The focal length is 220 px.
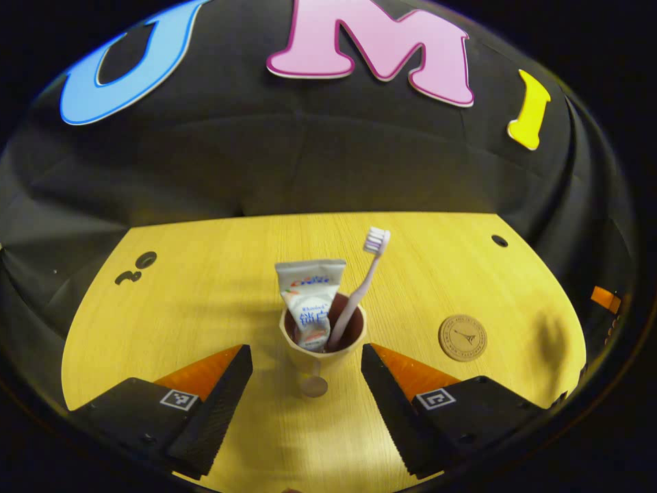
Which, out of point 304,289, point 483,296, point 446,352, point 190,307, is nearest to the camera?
point 304,289

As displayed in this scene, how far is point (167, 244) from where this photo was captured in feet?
1.248

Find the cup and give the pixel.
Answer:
(321, 349)

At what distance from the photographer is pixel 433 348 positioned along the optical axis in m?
0.245

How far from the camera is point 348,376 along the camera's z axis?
214mm

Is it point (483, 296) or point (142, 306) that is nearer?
point (142, 306)

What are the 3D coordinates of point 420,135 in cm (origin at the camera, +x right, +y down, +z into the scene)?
(17.0, -22.4, 32.3)

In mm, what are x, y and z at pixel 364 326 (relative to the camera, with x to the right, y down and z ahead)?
(32, 77, 176)

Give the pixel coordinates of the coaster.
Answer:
(462, 337)

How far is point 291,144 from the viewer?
31.7cm

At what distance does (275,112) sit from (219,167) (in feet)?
0.483

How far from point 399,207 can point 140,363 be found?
59.4 cm

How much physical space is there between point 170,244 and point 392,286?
0.449 m

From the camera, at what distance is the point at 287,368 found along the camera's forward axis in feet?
0.714

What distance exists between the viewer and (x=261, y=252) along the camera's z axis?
15.14 inches

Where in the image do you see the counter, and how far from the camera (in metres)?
[198, 301], 0.280 metres

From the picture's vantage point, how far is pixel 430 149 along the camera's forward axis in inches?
13.71

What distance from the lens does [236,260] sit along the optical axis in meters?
0.362

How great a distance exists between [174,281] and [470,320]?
0.498 metres

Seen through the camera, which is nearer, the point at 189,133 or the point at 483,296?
the point at 189,133
